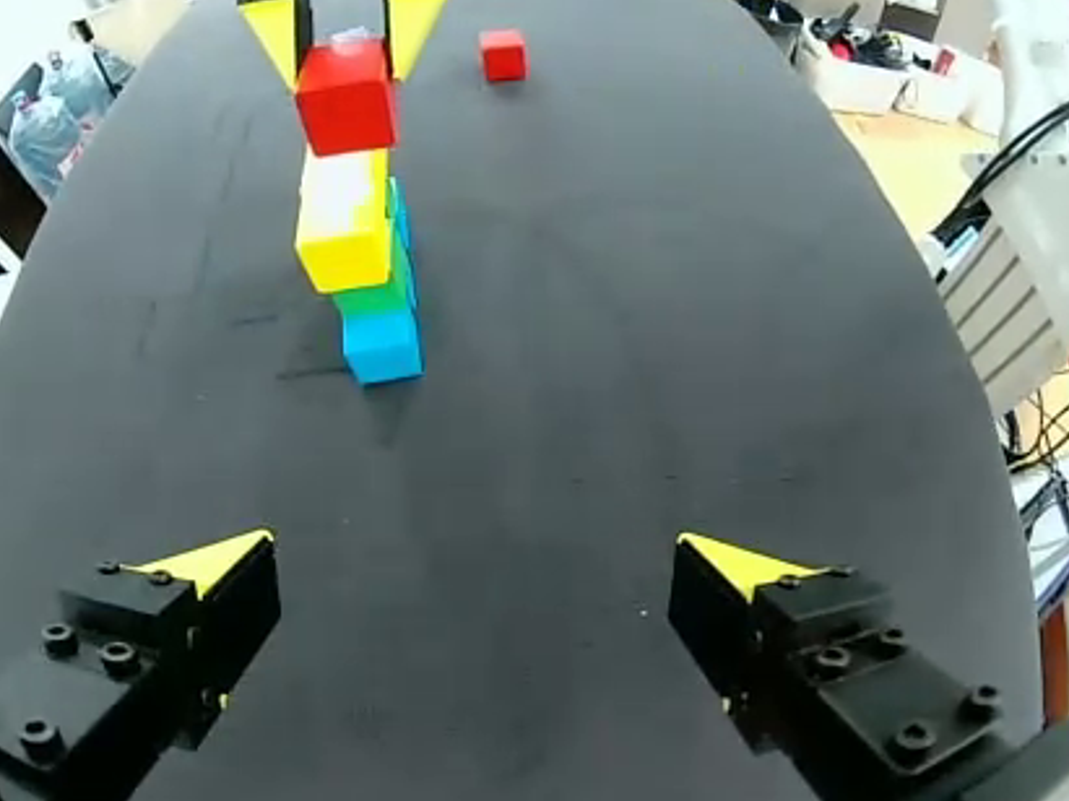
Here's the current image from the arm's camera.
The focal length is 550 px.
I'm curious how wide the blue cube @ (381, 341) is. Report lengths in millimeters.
34 mm.
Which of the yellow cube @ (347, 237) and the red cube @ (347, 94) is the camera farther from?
The yellow cube.
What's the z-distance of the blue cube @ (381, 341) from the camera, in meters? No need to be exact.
0.24 m.
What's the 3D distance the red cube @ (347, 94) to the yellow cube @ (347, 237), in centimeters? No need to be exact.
5 cm.
